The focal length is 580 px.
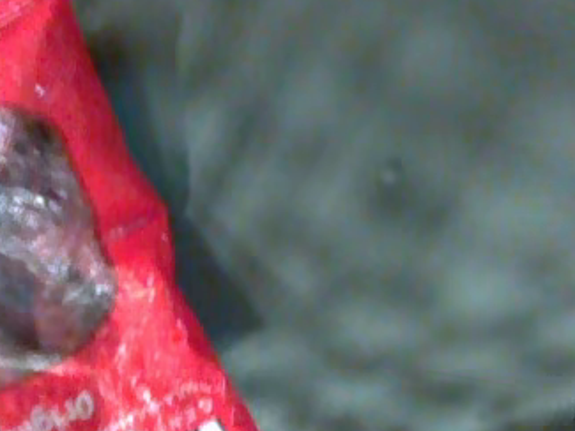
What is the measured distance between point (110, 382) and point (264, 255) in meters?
0.059

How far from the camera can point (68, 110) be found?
14.4 cm

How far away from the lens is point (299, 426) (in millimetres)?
193

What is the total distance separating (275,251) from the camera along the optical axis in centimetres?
18.0

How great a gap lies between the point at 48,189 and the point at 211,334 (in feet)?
0.231

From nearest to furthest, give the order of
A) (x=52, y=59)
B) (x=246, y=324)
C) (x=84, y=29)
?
(x=52, y=59)
(x=84, y=29)
(x=246, y=324)

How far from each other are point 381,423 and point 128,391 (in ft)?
0.291

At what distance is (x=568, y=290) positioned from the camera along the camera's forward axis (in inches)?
7.21

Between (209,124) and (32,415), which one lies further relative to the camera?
(209,124)

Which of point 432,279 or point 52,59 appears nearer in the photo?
point 52,59

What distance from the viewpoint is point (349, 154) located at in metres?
0.174

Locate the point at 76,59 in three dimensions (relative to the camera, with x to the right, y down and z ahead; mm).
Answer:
(-53, -39, 146)

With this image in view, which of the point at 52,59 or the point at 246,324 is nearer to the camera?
the point at 52,59

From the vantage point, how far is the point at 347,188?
0.579ft

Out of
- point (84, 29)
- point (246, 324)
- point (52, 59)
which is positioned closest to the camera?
point (52, 59)

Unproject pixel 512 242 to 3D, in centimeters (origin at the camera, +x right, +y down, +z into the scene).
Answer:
(7.1, 0.9, 18.0)

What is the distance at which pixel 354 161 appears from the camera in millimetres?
175

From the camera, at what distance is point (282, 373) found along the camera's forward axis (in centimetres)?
18.9

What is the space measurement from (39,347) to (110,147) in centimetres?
5.6

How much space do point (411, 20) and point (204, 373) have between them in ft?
0.379

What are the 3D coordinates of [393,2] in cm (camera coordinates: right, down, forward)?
(3.0, -6.1, 16.6)

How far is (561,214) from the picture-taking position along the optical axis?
0.584 ft

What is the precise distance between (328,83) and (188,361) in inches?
3.48
